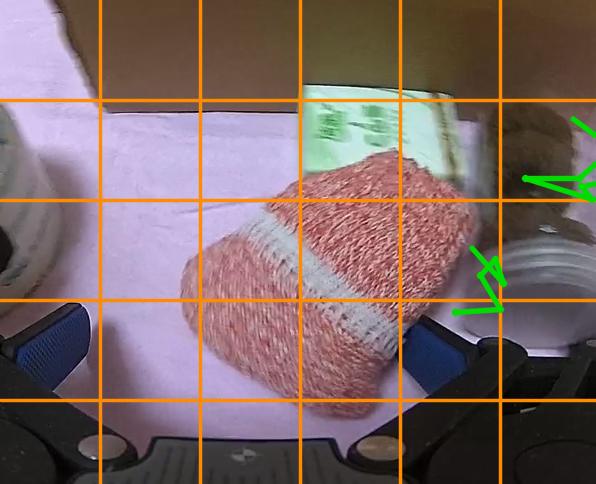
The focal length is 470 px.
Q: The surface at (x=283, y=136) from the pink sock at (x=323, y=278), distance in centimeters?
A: 9
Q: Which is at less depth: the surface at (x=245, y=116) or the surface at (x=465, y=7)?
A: surface at (x=465, y=7)
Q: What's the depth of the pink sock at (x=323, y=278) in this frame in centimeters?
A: 13
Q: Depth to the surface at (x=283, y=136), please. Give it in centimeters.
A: 20
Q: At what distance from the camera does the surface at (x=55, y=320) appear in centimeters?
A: 10
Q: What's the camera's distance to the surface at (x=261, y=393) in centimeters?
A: 14
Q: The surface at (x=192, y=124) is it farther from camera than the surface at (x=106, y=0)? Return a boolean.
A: true
